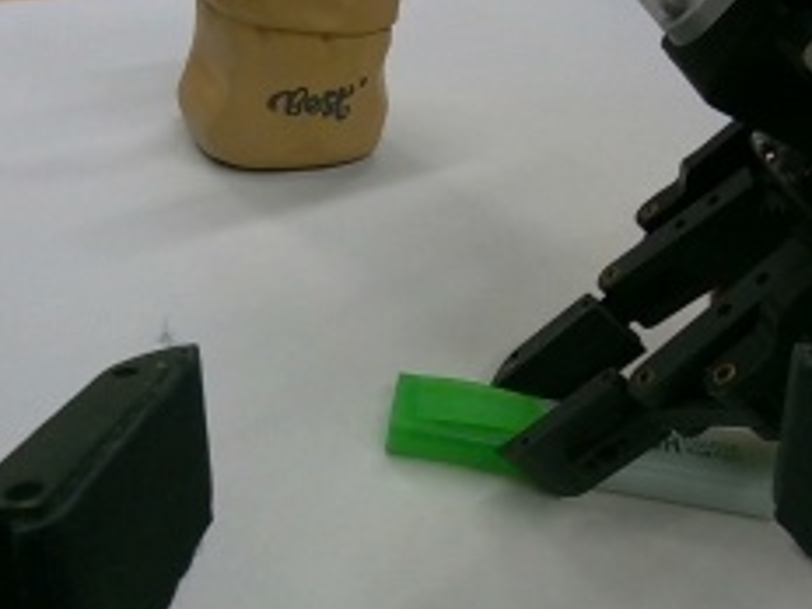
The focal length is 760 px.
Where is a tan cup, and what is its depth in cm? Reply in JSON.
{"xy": [281, 92], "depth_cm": 27.8}
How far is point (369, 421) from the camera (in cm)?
21.6
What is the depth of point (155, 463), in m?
0.082
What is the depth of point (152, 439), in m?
0.080
